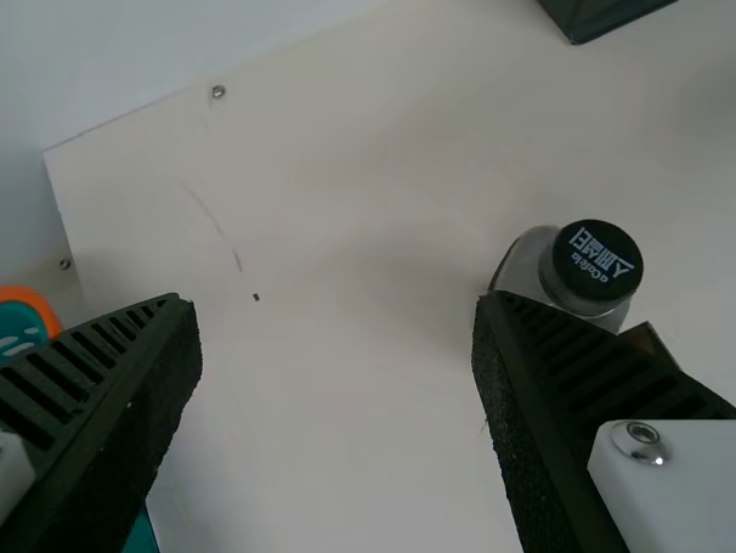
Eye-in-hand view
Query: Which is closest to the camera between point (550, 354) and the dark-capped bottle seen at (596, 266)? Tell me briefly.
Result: Point (550, 354) is nearer the lens.
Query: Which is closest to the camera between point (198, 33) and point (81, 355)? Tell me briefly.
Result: Point (81, 355) is nearer the lens.
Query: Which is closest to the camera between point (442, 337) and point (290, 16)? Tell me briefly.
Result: Point (442, 337) is nearer the lens.
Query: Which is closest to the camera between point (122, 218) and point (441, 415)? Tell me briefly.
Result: Point (441, 415) is nearer the lens.
